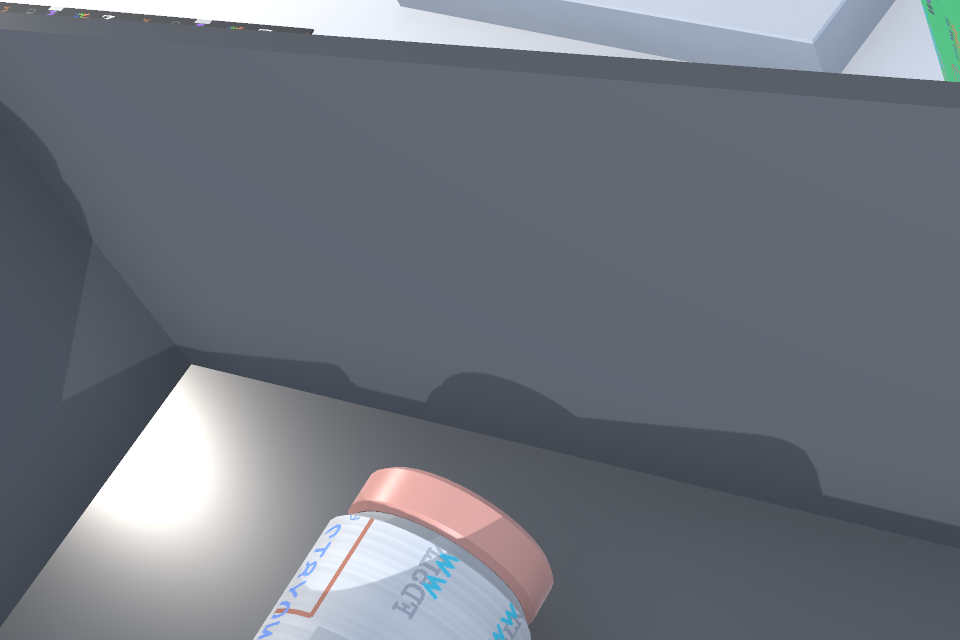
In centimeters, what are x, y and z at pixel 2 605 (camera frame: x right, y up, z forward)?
(-16.1, -9.6, 60.2)

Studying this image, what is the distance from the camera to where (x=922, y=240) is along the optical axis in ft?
1.25

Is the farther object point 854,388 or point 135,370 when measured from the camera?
point 135,370

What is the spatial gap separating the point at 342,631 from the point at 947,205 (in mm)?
189

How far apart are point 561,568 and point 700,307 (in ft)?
0.37

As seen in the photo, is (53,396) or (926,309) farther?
(53,396)

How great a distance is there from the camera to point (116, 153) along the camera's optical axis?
1.791 ft

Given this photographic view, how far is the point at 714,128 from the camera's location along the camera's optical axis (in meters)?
0.39

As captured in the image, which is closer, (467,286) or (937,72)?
(467,286)

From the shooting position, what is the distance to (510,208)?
0.45 metres

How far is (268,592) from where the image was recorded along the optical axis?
56.4cm

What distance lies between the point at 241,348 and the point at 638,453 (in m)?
0.16

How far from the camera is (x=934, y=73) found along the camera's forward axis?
60.3 centimetres

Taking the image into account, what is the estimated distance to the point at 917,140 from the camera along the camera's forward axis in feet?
1.17

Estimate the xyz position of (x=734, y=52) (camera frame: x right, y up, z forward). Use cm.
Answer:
(9.0, 9.5, 63.6)

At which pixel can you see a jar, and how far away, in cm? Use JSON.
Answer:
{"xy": [415, 569], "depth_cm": 46.4}

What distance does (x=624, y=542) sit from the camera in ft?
1.71

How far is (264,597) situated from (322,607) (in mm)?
106
